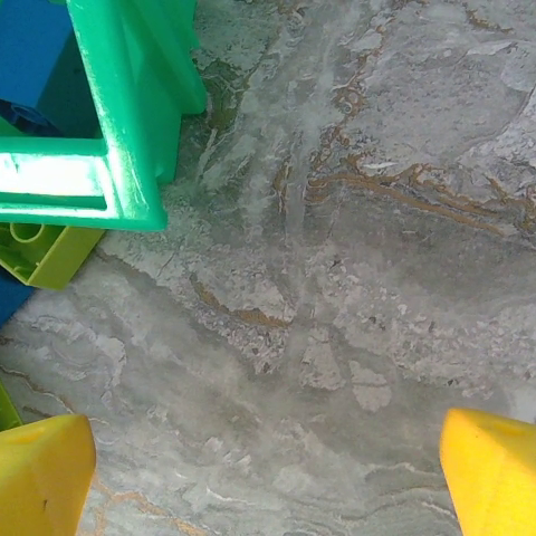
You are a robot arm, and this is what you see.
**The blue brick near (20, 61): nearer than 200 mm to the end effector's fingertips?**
yes

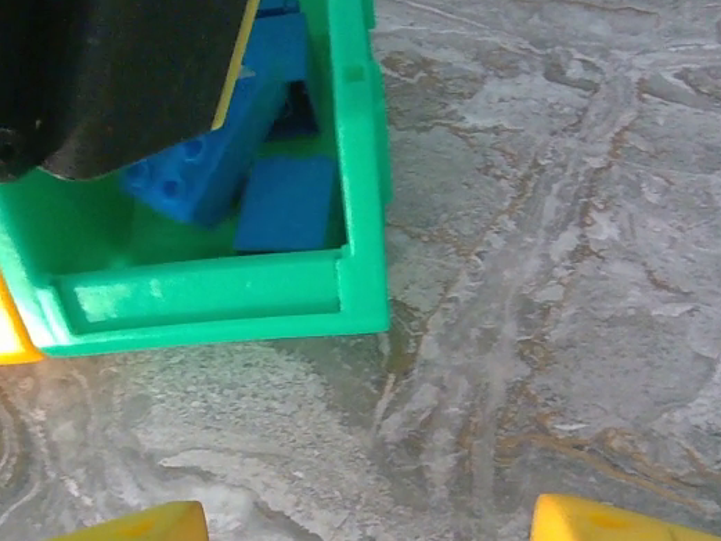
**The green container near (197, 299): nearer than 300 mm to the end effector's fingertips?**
yes

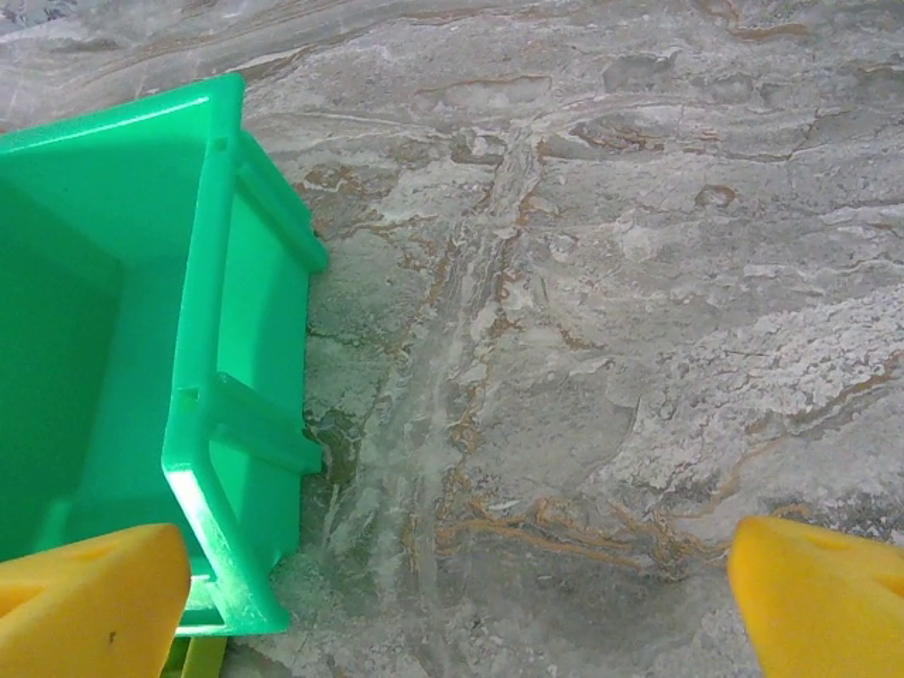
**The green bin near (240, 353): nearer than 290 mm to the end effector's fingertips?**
yes

